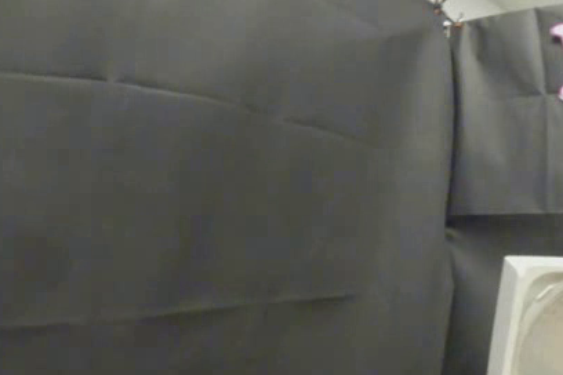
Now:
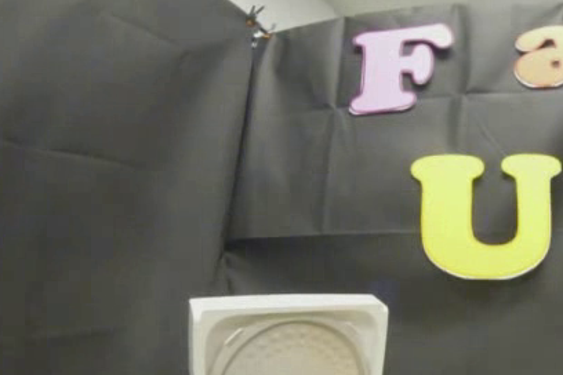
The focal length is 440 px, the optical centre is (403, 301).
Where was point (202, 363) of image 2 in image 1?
[514, 316]
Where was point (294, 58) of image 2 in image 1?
[493, 46]
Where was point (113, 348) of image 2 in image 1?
[349, 314]
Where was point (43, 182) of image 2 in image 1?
[283, 151]
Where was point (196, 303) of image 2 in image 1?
[513, 260]
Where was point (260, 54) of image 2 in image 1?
[456, 41]
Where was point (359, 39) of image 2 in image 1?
[556, 30]
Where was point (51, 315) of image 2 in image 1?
[293, 278]
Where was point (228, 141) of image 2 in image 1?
[444, 122]
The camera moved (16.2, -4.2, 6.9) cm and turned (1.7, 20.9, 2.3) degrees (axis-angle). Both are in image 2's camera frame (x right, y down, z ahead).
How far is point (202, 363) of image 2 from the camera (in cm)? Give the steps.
In image 1: (514, 316)
Lens distortion: too large to triangulate
Estimated depth ≈ 44.6 cm
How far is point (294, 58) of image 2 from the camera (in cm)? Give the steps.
In image 1: (493, 46)
Lens distortion: too large to triangulate
Estimated depth ≈ 126.6 cm
